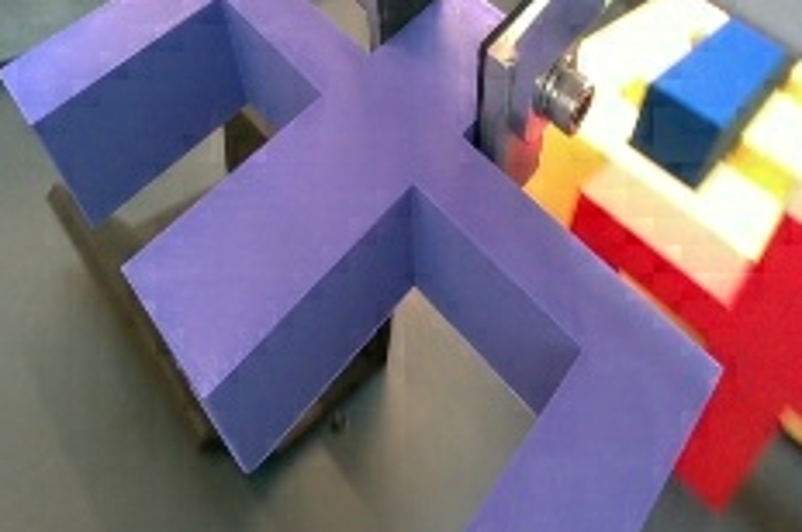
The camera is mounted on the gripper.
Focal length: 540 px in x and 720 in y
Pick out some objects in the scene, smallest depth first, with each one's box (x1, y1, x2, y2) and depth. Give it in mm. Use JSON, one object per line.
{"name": "red plastic block", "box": [574, 162, 750, 342], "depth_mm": 196}
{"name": "blue block", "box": [633, 21, 792, 187], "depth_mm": 244}
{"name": "yellow block", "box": [525, 124, 605, 228], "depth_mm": 284}

